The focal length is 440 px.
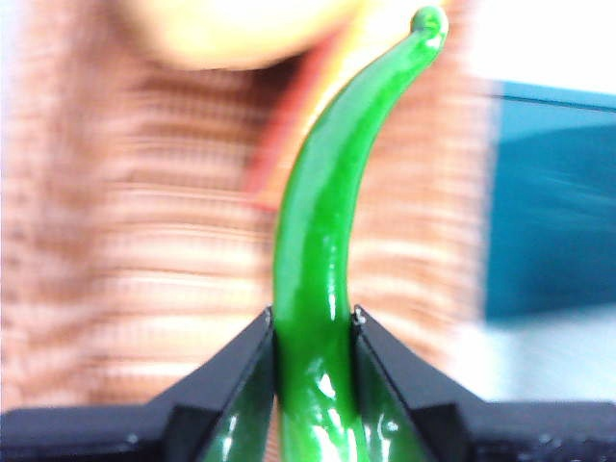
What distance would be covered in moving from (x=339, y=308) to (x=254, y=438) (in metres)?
0.046

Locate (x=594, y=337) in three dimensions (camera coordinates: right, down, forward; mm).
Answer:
(198, 75, 311)

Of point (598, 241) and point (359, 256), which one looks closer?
point (359, 256)

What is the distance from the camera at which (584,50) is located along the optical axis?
32.1cm

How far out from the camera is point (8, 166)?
0.526 ft

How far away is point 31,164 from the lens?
0.164 meters

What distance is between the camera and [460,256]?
0.211 meters

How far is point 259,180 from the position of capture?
223 mm

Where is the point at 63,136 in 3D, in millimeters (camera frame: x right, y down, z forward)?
(-101, -38, 177)

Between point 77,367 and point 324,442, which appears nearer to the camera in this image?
point 324,442

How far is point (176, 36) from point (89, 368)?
0.153 m

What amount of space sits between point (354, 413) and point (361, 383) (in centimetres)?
1.3

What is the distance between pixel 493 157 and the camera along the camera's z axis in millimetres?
288

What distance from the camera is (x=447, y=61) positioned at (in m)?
0.222

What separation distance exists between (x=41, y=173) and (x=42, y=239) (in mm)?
25

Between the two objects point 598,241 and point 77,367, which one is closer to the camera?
point 77,367

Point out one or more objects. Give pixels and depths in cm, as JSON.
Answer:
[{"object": "pepper", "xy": [322, 270], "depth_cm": 10.3}]

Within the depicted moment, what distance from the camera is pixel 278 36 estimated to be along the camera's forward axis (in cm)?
19.6
